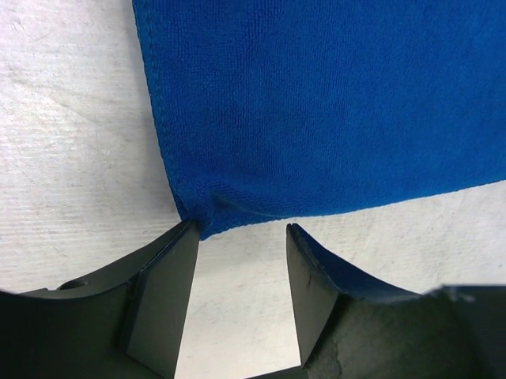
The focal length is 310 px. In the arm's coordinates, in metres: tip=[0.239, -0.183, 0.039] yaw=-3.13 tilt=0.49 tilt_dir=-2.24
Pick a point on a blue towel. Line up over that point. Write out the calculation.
Blue towel: pixel (299, 106)
Going straight down, the gripper lands at: (231, 208)
Error right in the image: about 0.036 m
Error up in the image: about 0.051 m
Image right, in the arm's axes = (cos(yaw), sin(yaw)) = (cos(-3.13), sin(-3.13)) = (-1.000, -0.012)
Image up, in the arm's axes = (-sin(yaw), cos(yaw)) = (0.012, -1.000)
Move = error right * image right + error up * image up = 0.036 * (-1.000, -0.012) + 0.051 * (0.012, -1.000) = (-0.035, -0.051) m
Goal = tip + move = (0.239, -0.183) + (-0.035, -0.051) = (0.204, -0.234) m
Distance to move = sqrt((-0.035)^2 + (-0.051)^2) = 0.062 m
Lined up already (within 0.02 m)? 0.062 >= 0.02, so no
